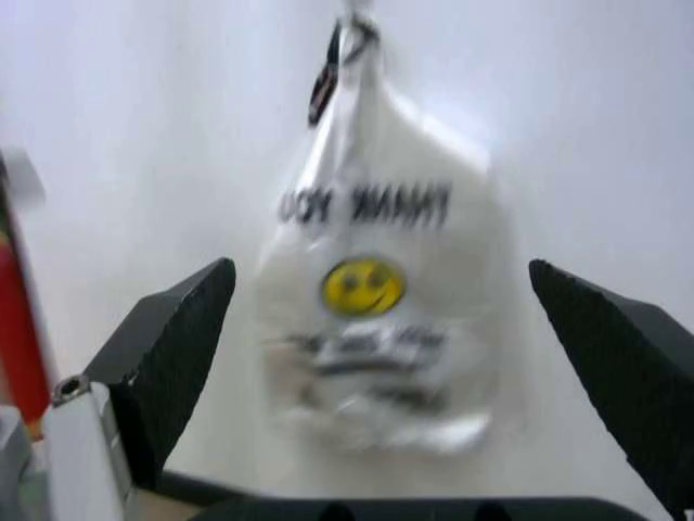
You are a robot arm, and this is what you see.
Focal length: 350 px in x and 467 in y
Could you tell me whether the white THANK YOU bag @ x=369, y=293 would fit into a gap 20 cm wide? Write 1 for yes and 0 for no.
0

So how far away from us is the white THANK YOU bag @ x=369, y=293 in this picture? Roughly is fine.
The distance between the lens and the white THANK YOU bag @ x=369, y=293 is 48 cm.

